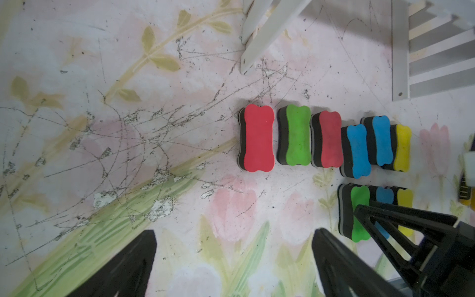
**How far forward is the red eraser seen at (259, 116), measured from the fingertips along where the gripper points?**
Approximately 121 mm.

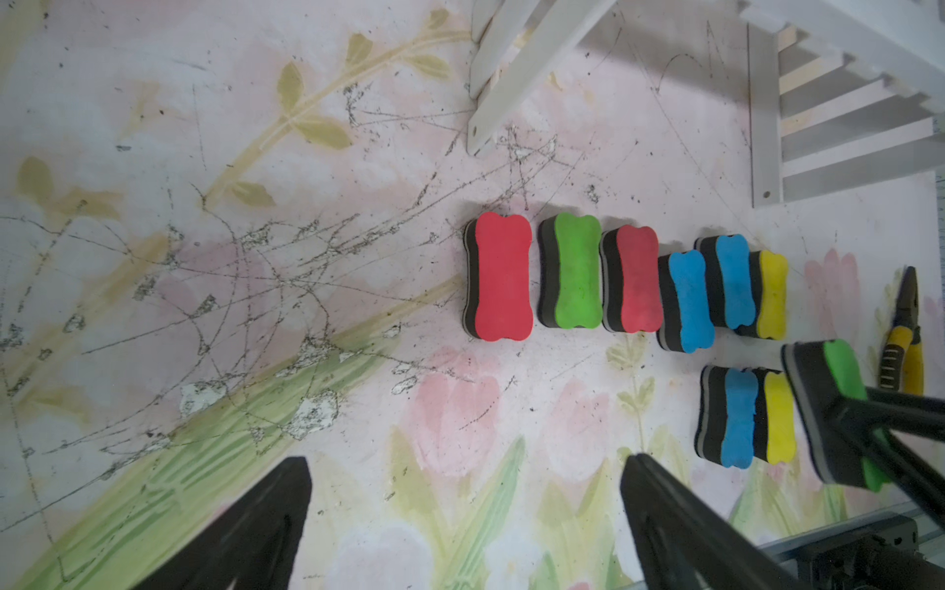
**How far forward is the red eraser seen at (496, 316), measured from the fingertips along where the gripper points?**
Approximately 104 mm.

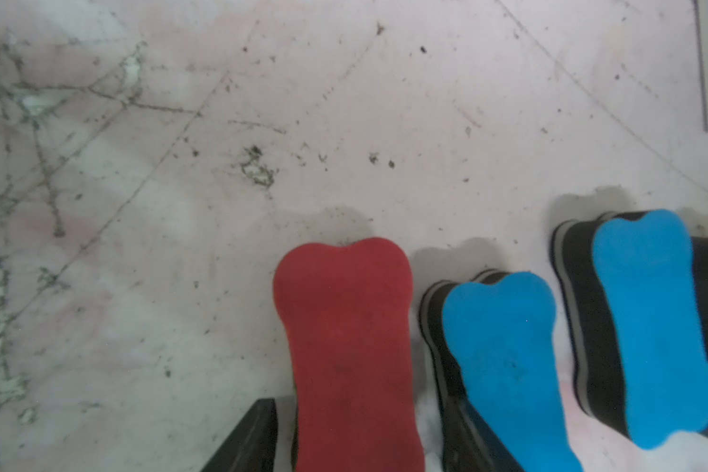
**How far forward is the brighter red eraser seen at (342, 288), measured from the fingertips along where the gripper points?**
Approximately 10 mm.

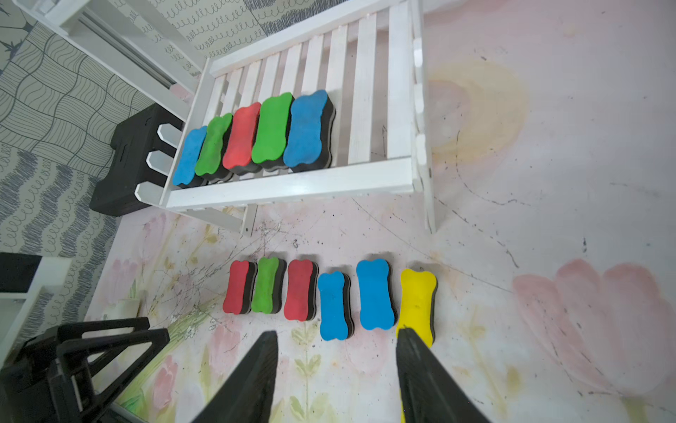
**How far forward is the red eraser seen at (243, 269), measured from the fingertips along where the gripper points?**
Approximately 216 mm.

